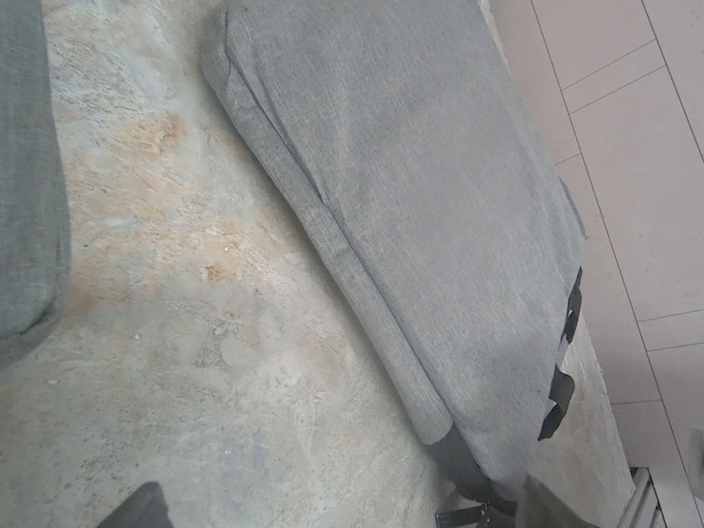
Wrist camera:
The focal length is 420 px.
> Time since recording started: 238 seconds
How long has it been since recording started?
It has been 238 seconds since recording started.
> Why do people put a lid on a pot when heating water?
A lid keeps heat in, so the water boils faster.
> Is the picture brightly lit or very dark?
It is fairly brightly lit, with soft, even light.
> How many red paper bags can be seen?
There are no red paper bags in view.
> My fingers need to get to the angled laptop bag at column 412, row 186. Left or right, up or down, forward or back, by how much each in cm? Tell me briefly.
It needs 3.9 cm to the right, 0.4 cm up and 18.4 cm forward.
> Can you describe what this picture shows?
A grey fabric bag-like item with black straps lies at an angle on a mottled beige and grey surface, with part of another grey fabric item at the left edge and pale floor with dark lines at the right.
